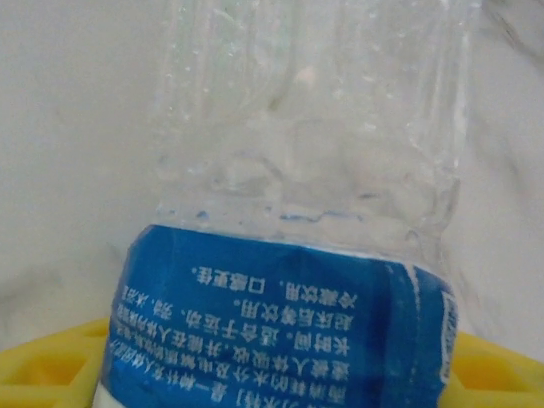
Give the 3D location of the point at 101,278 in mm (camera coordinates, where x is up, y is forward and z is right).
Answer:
(-19, 97, -43)

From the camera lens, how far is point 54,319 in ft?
0.304

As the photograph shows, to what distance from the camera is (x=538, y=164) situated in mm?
176

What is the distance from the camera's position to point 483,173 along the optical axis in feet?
0.526

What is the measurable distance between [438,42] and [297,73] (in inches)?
2.38

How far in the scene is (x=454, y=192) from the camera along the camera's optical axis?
14.7 cm

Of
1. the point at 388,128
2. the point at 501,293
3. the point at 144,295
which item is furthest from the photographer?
the point at 501,293

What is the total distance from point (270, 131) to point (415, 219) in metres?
0.061

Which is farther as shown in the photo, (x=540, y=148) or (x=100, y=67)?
(x=540, y=148)

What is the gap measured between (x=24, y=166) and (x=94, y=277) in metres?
0.032

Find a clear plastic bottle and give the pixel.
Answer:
(308, 154)

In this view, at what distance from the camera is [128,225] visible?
101 mm

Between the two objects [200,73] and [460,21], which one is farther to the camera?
[460,21]

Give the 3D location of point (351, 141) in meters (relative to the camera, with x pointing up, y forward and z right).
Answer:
(0.020, 0.125, 0.025)

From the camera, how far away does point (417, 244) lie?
0.136m

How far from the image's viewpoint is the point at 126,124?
0.101 m

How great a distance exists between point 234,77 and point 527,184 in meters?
0.138

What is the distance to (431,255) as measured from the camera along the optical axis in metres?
0.140
